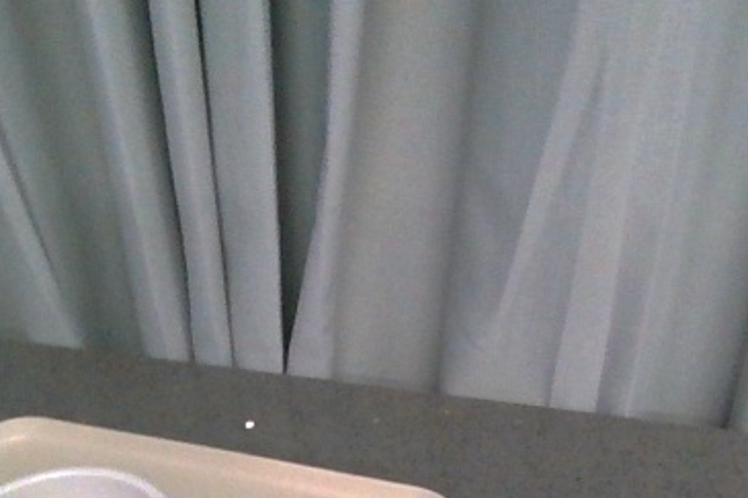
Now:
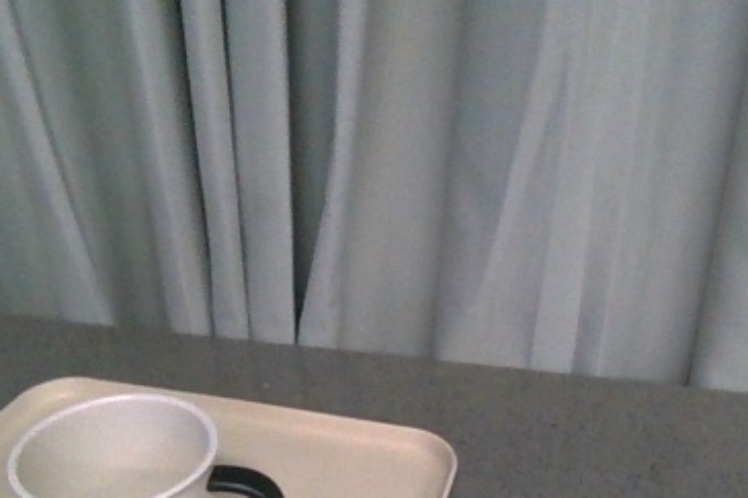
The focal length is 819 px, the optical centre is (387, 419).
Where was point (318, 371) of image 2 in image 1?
[309, 407]
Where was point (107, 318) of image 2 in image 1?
[74, 339]
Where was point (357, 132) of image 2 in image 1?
[353, 139]
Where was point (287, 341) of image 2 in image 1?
[275, 369]
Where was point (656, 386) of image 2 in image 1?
[693, 429]
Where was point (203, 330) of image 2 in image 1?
[181, 355]
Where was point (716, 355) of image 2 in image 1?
out of view
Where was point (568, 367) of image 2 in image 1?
[593, 405]
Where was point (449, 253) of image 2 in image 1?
[459, 277]
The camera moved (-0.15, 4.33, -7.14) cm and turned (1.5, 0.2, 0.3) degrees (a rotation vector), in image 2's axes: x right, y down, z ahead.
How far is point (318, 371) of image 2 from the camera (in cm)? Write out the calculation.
Match in image 1: (309, 407)
Lens distortion: small
Without the rotation = (309, 407) rotated by (-1.5, -0.2, -0.3) degrees = (306, 429)
Shift in y = 429 - 371 = 58 px
Pixels from centre = 429 - 419 = 10 px
Depth = (focal length * move down - pixels from centre * move ahead) / shift = (819 * 4.33 - 10 * (-7.14)) / 58 = (3546.27 - (-71.4)) / 58 = 3617.67 / 58 = 62.4 cm
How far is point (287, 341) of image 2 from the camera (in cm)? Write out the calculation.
Match in image 1: (275, 369)
Lens distortion: small
Without the rotation = (275, 369) rotated by (-1.5, -0.2, -0.3) degrees = (272, 391)
Shift in y = 391 - 341 = 50 px
Pixels from centre = 391 - 419 = -28 px
Depth = (focal length * move down - pixels from centre * move ahead) / shift = (819 * 4.33 - (-28) * (-7.14)) / 50 = (3546.27 - 199.92) / 50 = 3346.35 / 50 = 66.9 cm
